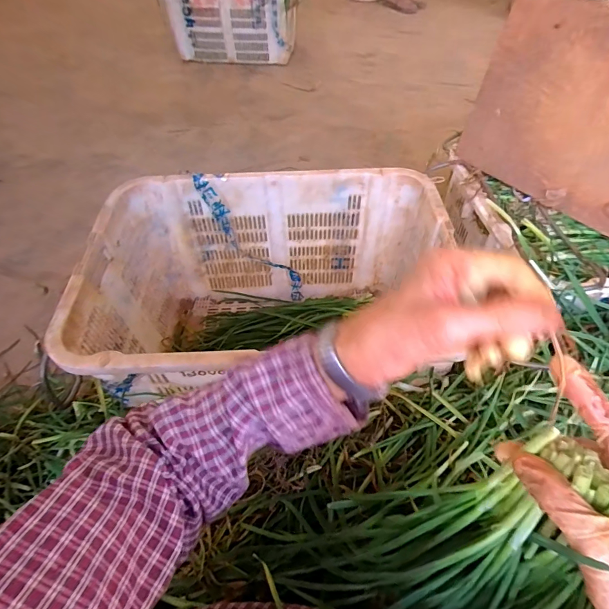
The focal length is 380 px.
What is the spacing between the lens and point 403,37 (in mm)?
2091

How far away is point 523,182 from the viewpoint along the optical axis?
74.1 centimetres

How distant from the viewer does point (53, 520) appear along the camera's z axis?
23.1cm

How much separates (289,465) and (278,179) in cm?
55.7

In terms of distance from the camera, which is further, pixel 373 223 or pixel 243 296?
pixel 243 296

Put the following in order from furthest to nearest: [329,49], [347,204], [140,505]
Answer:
[329,49], [347,204], [140,505]

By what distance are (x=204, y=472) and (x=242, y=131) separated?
1.463 m

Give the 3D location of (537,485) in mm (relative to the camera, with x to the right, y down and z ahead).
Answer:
(144, 112, 238)

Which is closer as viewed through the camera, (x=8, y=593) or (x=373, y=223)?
(x=8, y=593)

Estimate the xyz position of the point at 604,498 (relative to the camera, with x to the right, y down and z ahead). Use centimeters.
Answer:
(17.4, 11.3, 22.3)

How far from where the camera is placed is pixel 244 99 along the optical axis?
160.2 centimetres

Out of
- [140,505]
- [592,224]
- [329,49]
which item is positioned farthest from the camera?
[329,49]

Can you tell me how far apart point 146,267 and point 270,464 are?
0.556 meters

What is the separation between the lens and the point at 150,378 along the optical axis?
0.609 m

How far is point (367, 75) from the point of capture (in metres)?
1.877

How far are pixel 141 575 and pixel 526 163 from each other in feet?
2.743

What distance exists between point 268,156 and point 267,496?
126.8 centimetres

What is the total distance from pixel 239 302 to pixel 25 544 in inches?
33.41

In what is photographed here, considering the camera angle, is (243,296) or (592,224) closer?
(592,224)

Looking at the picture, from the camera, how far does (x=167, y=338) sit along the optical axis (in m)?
0.954

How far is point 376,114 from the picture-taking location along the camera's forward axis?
1.588m

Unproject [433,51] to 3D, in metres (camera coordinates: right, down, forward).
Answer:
(0.672, -1.315, 2.001)

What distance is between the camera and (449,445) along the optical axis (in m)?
0.535
